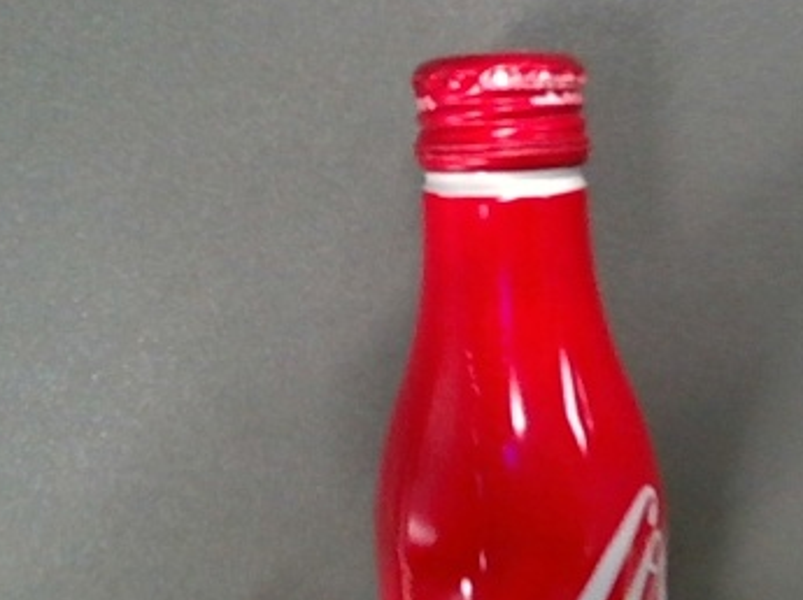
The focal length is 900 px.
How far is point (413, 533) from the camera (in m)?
0.13
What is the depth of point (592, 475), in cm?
13.1
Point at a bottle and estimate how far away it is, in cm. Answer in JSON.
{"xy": [517, 498], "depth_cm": 12.9}
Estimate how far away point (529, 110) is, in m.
0.13
